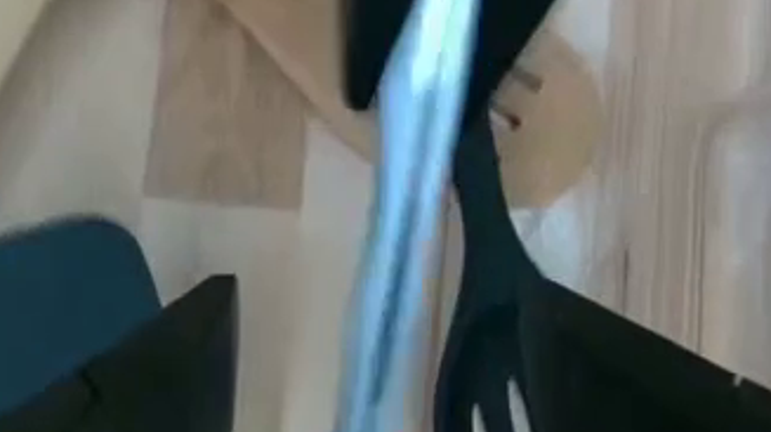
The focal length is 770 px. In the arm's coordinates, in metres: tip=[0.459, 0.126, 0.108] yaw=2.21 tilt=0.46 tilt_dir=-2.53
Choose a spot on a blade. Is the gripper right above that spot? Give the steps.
Blade: at (416, 105)
Spot straight below the gripper: (384, 308)
Offset right in the picture ~ 0.003 m
Offset up in the picture ~ 0.028 m
Picture right, in the arm's axes = (cos(yaw), sin(yaw)) = (cos(2.21), sin(2.21)) = (-0.597, 0.803)
Picture up, in the arm's axes = (-sin(yaw), cos(yaw)) = (-0.803, -0.597)
Move = offset right * picture right + offset up * picture up = 0.003 * (-0.597, 0.803) + 0.028 * (-0.803, -0.597) = (-0.024, -0.014) m
New position = tip + move = (0.459, 0.126) + (-0.024, -0.014) = (0.435, 0.112) m
Length of the move = sqrt((-0.024)**2 + (-0.014)**2) = 0.028 m
Lined up (within 0.02 m)? 0.028 >= 0.02, so no
